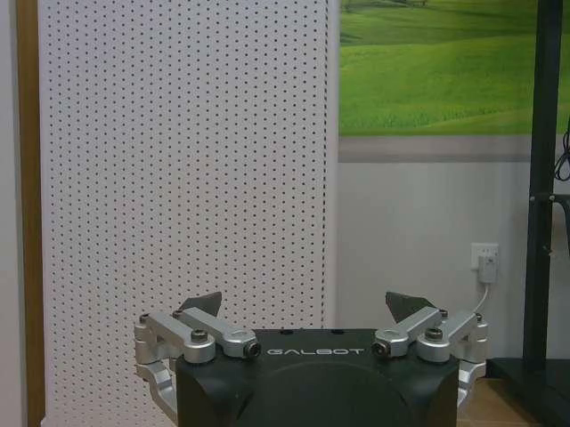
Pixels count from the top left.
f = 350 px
How far does the white perforated appliance at 179,178 lie from the point of view of this shot?
A. 1.306 m B. 0.144 m C. 0.300 m D. 0.626 m
=> D. 0.626 m
Which object, the spot at pixel 295,20 or the spot at pixel 374,113, has more distance to the camera?
A. the spot at pixel 295,20 B. the spot at pixel 374,113
=> B. the spot at pixel 374,113
Distance of the white perforated appliance at 179,178 relative to the spot at pixel 267,40?
A. 0.865 m B. 0.497 m C. 0.285 m
=> C. 0.285 m
